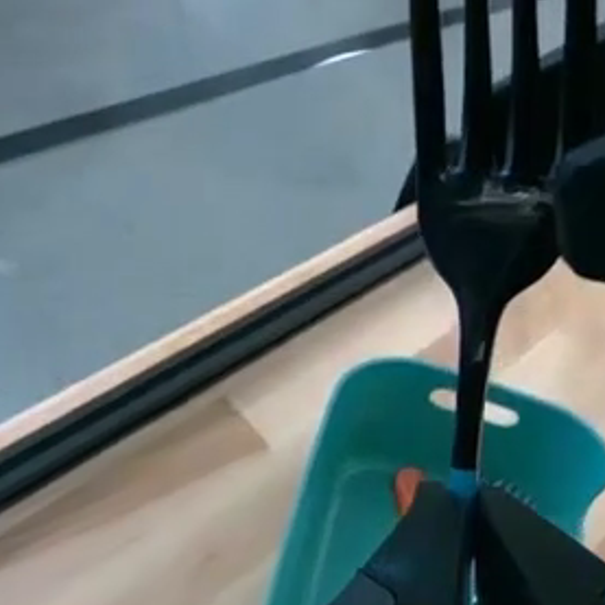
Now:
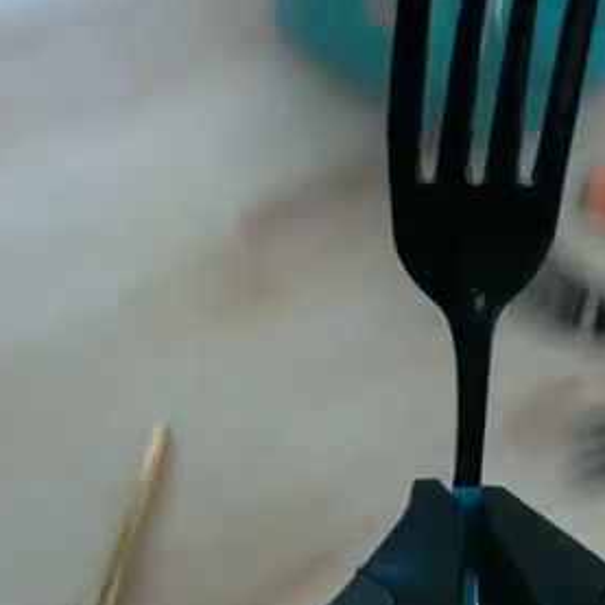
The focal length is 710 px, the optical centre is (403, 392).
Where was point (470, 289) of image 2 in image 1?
moved
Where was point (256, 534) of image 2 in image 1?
out of view
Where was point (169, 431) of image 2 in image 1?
out of view
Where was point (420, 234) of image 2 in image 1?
moved
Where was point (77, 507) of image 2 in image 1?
out of view
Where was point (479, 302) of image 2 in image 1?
moved
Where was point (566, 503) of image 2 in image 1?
out of view
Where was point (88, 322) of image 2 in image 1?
out of view
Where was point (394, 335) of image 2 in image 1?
out of view
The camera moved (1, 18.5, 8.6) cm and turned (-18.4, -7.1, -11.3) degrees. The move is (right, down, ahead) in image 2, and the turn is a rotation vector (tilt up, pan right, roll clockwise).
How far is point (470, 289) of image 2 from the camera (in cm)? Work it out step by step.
Same point in image 1: it moved, so can't triangulate
Depth by eye ≈ 11.0 cm
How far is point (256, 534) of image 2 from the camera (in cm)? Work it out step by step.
Same point in image 1: out of view, so can't triangulate
Depth by eye ≈ 23.1 cm
